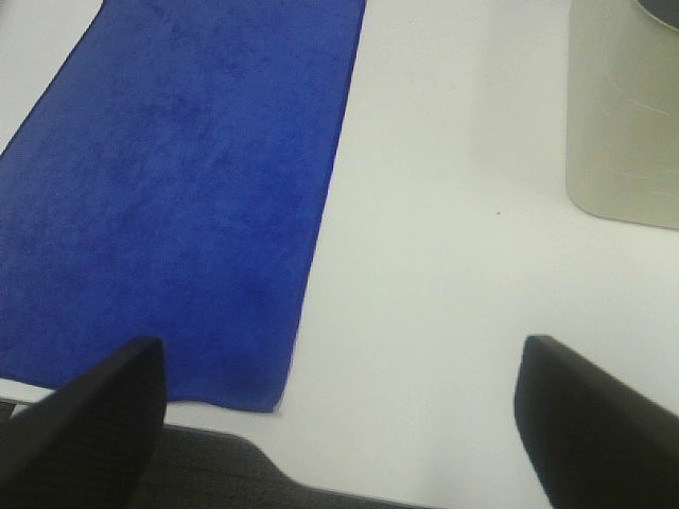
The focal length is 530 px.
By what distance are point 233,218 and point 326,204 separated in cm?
8.3

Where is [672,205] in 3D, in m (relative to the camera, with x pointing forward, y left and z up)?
(0.424, -0.263, 0.025)

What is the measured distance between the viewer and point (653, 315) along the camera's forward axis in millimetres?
412

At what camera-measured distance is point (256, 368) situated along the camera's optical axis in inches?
15.71

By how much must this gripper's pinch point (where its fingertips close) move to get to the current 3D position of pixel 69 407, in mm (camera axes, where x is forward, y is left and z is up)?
(-35, 43, 4)

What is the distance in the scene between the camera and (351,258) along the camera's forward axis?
0.448 meters

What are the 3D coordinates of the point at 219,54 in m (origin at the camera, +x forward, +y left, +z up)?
(0.587, 0.133, 0.200)

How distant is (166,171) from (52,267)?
12.9 centimetres

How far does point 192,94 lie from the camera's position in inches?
21.89

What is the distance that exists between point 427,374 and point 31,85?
0.507m

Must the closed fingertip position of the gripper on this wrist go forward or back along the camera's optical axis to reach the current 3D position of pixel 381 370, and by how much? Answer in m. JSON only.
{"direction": "forward", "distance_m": 0.276}

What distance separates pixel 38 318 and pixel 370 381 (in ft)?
0.879

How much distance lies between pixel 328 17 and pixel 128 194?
30.4cm

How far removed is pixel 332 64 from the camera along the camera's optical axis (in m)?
0.571

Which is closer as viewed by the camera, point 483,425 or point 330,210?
point 483,425

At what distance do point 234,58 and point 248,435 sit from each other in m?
0.396

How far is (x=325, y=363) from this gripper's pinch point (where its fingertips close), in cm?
28.8

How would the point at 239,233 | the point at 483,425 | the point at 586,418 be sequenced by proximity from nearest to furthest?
the point at 586,418
the point at 483,425
the point at 239,233

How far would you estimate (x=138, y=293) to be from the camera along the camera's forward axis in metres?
0.437

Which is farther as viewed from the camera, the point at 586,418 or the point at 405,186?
the point at 405,186

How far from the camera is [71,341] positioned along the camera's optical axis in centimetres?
41.6

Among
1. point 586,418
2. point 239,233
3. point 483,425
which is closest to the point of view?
point 586,418

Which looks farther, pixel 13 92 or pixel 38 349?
pixel 13 92

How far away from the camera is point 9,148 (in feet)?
1.727

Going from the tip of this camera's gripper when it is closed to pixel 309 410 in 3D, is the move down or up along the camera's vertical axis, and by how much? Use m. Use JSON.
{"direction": "down", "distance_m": 0.094}

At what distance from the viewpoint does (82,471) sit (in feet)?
0.278

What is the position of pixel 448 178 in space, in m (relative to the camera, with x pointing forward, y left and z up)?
(0.488, -0.100, 0.053)
